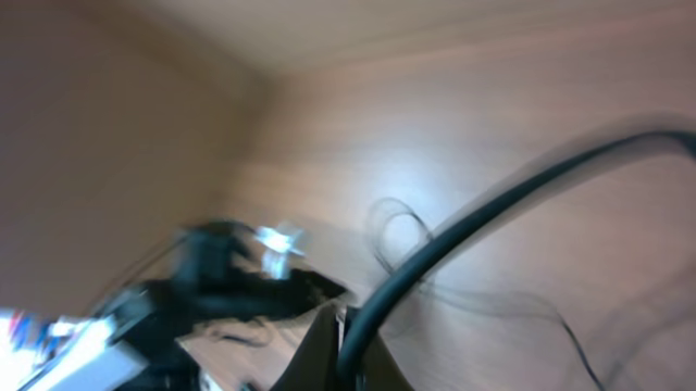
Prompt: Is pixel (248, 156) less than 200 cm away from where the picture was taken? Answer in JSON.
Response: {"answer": true}

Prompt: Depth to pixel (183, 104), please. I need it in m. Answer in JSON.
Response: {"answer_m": 0.938}

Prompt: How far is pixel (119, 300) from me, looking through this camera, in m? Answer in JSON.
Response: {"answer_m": 0.385}

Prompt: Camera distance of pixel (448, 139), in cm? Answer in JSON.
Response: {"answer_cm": 59.1}

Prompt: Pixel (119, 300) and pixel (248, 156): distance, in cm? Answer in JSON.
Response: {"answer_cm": 67.7}

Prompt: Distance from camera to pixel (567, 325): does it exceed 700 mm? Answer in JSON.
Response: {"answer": false}

